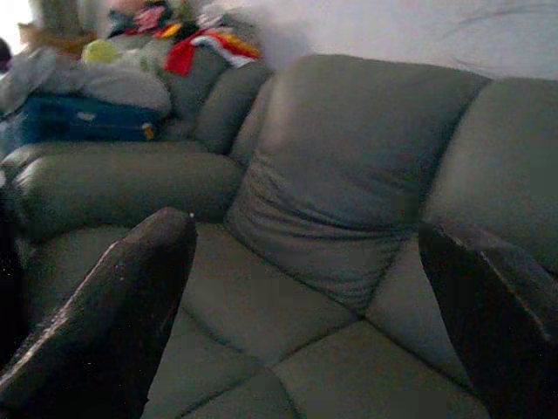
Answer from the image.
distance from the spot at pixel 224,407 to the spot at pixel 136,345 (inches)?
19.4 inches
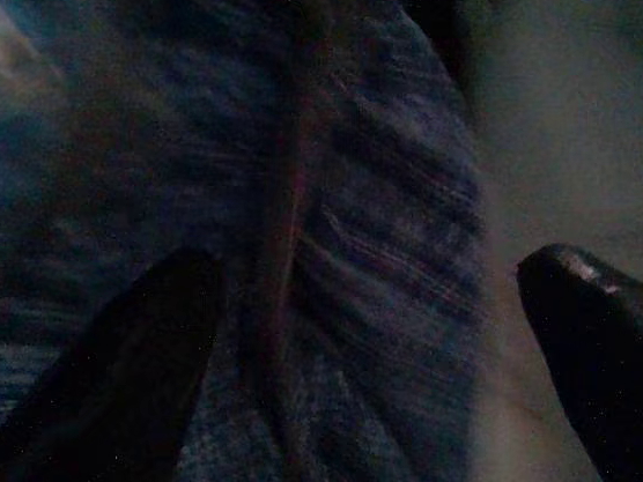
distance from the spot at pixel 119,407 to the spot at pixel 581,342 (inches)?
2.9 inches
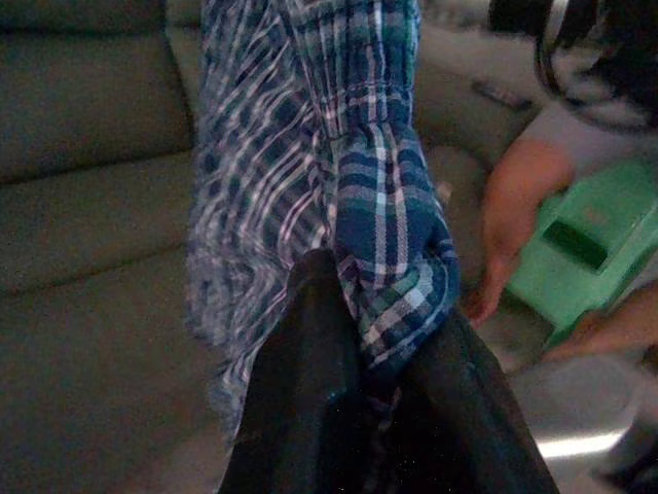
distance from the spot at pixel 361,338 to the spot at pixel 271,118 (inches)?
3.9 inches
